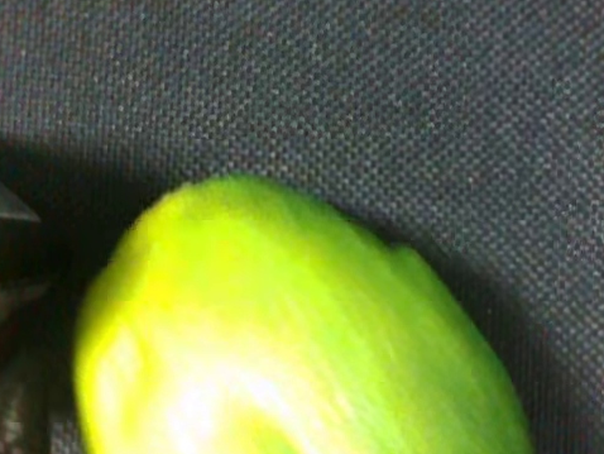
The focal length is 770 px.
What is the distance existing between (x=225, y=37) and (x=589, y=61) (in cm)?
7.4

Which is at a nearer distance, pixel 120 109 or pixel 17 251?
pixel 17 251

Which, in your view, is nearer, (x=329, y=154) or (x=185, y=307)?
(x=185, y=307)

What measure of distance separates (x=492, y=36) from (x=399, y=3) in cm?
2.0

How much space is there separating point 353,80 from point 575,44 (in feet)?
0.151

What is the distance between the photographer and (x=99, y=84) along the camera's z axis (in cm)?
15.3

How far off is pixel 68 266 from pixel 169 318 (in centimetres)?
4.8

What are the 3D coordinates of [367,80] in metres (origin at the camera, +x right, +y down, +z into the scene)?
(0.013, -0.030, 0.154)

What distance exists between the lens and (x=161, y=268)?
11.4 cm

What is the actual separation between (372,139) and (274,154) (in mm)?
20

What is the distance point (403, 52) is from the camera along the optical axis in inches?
6.09

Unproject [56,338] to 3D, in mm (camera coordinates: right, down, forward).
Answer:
(-47, 21, 150)

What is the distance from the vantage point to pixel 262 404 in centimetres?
10.0

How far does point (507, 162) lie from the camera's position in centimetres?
15.5

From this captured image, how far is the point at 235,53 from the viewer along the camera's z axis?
6.05 inches

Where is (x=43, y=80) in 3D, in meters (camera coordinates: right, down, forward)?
(-0.051, -0.029, 0.152)

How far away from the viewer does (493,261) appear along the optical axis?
0.154m

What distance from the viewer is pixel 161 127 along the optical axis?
0.153m

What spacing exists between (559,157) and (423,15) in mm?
40

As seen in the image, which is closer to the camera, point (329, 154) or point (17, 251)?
point (17, 251)

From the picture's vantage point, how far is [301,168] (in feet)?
0.504
